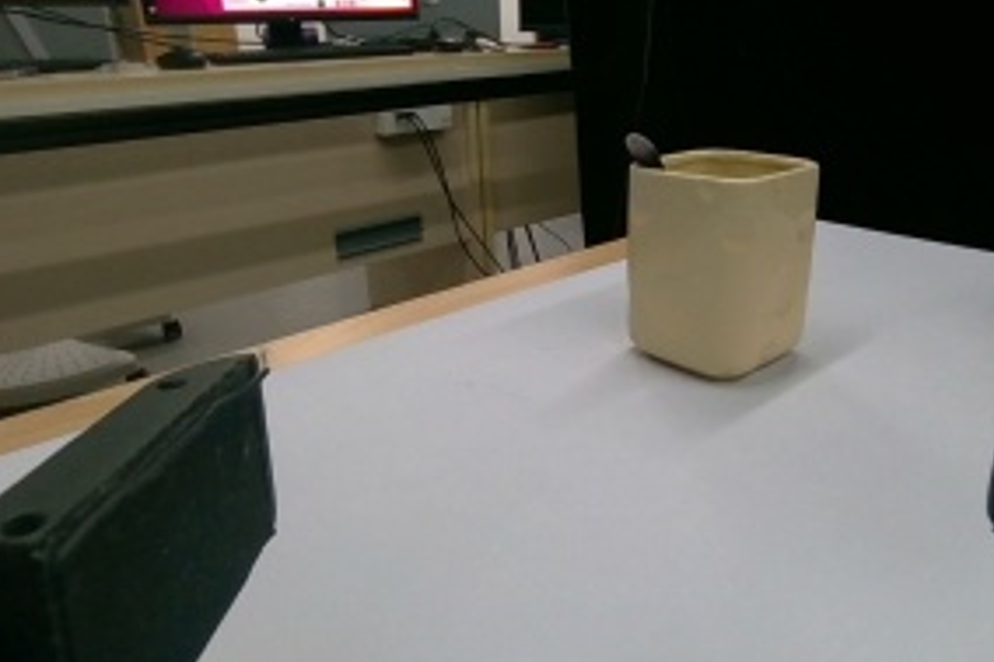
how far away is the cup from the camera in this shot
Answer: Estimated at 36.8 cm.
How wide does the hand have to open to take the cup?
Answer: 9.8 cm wide.
